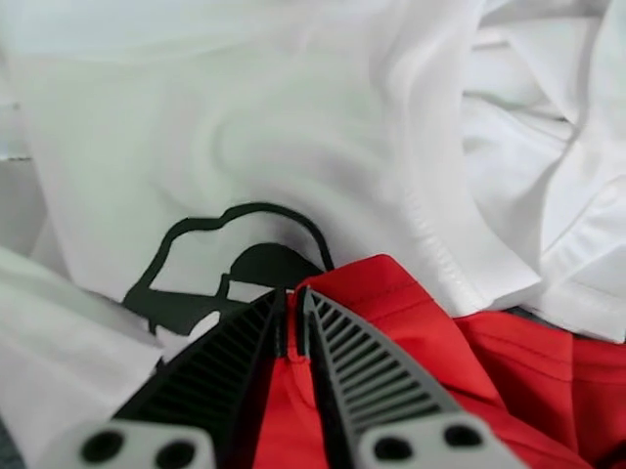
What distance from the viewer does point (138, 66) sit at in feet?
0.423

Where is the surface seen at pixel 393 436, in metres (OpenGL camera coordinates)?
(0.016, -0.037, -0.080)

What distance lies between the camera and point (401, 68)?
0.136m

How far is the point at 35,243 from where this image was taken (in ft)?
0.425

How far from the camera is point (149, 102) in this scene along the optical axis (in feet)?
0.432

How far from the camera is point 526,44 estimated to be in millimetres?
149

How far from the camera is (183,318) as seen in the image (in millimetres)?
150

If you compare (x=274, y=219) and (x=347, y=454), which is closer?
(x=347, y=454)

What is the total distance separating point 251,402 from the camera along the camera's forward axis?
0.346 ft

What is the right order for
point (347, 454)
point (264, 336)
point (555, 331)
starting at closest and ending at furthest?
point (347, 454) → point (264, 336) → point (555, 331)

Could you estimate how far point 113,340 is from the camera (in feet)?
0.478

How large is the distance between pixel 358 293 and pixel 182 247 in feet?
0.203

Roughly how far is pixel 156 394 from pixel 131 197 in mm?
65

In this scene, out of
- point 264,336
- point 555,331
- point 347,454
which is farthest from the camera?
point 555,331

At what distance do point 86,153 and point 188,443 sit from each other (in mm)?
89

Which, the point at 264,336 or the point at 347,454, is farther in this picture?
the point at 264,336

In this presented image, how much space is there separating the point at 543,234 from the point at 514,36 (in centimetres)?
6.7

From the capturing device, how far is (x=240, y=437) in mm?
94

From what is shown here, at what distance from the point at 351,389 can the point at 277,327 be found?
0.041 m

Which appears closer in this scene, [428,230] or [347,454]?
[347,454]

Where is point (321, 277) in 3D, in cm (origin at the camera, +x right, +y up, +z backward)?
(0.5, -1.7, -15.5)

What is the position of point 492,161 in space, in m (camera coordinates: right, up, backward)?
(0.065, 0.024, -0.155)

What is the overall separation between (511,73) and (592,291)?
0.089m
